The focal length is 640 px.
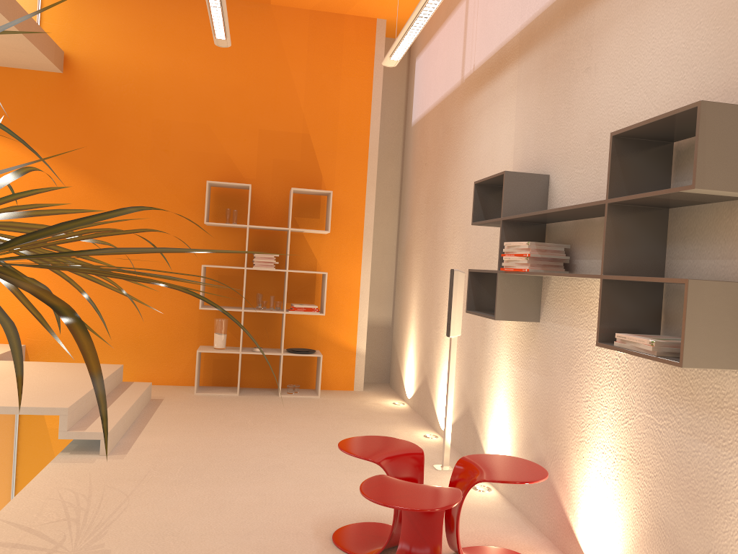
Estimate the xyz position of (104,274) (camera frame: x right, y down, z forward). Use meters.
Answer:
(-0.51, 0.00, 1.22)

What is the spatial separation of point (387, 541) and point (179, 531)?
3.25 feet

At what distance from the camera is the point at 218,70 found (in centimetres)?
632

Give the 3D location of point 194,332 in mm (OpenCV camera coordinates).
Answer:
(-1736, 548, 6349)

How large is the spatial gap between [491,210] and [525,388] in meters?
1.07

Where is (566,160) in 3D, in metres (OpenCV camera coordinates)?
(1.00, -0.59, 3.23)

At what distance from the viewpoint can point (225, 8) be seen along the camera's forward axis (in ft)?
12.9

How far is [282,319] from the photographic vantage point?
20.6 feet

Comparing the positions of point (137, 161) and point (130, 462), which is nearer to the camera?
point (130, 462)

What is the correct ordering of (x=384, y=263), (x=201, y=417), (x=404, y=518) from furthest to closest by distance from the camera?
(x=384, y=263) → (x=201, y=417) → (x=404, y=518)

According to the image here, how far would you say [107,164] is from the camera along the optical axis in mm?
6168

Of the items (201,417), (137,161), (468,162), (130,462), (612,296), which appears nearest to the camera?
(612,296)

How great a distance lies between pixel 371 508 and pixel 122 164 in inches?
170

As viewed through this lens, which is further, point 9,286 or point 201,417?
point 201,417

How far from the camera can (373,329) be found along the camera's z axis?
23.5 feet

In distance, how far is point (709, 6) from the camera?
2.24 m

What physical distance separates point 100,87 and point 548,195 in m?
4.68

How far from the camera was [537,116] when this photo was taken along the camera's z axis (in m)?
3.61

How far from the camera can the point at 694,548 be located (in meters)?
2.15

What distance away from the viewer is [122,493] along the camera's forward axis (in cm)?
343

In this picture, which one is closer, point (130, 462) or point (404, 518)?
point (404, 518)

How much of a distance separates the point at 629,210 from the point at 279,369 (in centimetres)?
444

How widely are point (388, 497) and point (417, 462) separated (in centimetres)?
61
